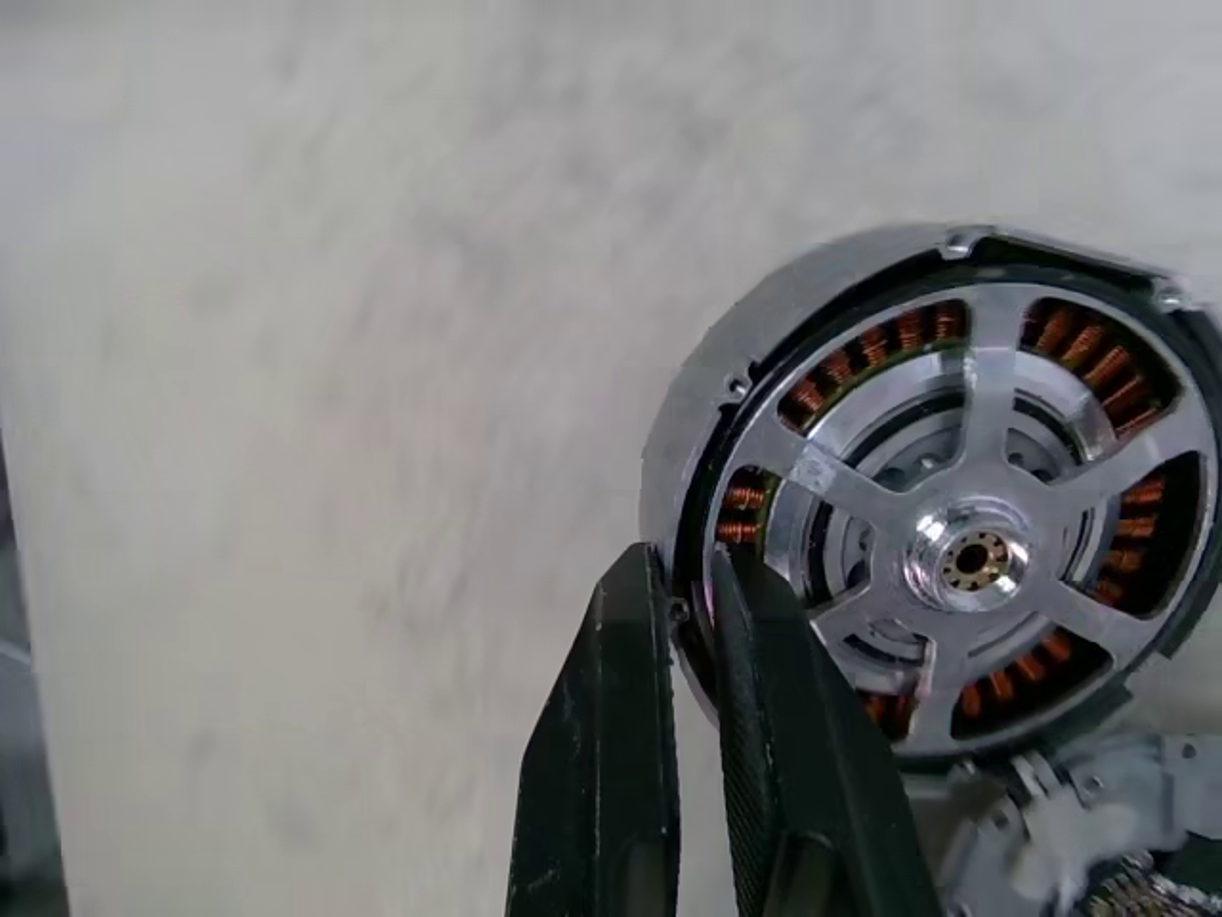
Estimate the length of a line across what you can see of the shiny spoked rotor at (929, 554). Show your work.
True size ≈ 7.2 cm
Opposite edges: (929, 245), (929, 759)
Size in pixels = 759 - 245 = 514 px
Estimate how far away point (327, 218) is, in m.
0.195
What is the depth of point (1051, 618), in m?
0.103
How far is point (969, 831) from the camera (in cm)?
11.8
